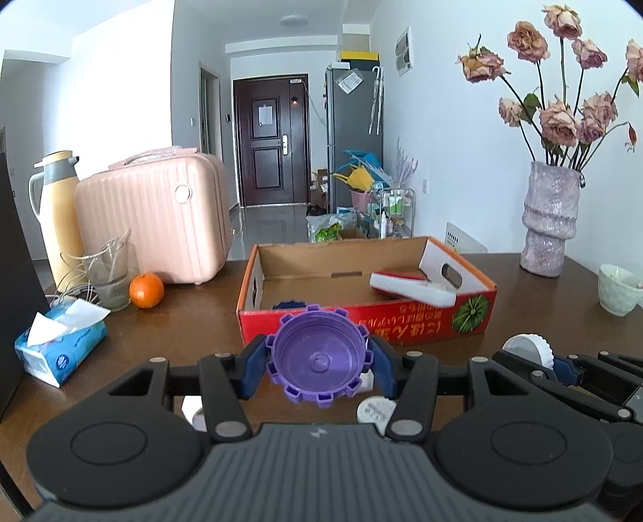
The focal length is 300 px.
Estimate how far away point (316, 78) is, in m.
3.916
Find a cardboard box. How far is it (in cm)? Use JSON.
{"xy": [326, 274], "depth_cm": 55.0}
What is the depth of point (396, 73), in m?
2.093
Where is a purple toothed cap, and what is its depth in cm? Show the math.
Location: (320, 355)
Edge pixels: (268, 348), (371, 364)
Size in the image = √((371 - 268)² + (364 - 348)²) = 104 px
Real size ≈ 4.8 cm
Depth = focal length · real size / size in the image = 300 · 4.8 / 104 = 13.8 cm
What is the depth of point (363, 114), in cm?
268.8
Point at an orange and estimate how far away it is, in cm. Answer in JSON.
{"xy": [146, 288], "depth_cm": 43.4}
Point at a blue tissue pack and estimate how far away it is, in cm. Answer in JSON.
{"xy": [68, 348], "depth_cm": 27.9}
